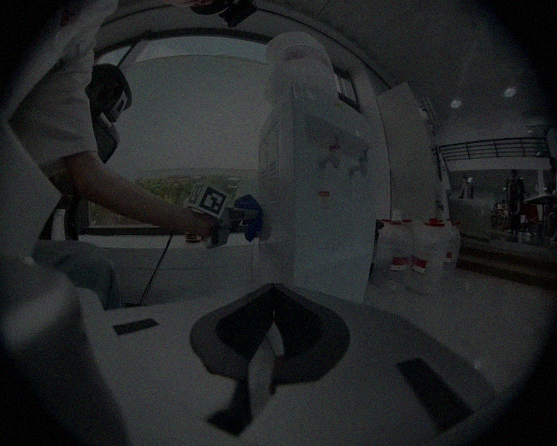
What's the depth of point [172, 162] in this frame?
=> I'd estimate 68.6 cm.
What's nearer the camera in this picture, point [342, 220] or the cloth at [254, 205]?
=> Pretty sure it's point [342, 220].
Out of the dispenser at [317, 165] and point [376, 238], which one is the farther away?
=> Probably point [376, 238].
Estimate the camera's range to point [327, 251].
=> Around 30.7 cm.
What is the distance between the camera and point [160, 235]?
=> The camera is 63.6 cm from point [160, 235].
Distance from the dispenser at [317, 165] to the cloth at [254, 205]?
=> I'd say 23.0 cm.
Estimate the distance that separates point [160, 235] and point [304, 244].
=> About 85.4 cm.
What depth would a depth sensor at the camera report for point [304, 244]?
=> The depth is 24.7 cm.
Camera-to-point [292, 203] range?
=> Somewhere near 24.1 cm.
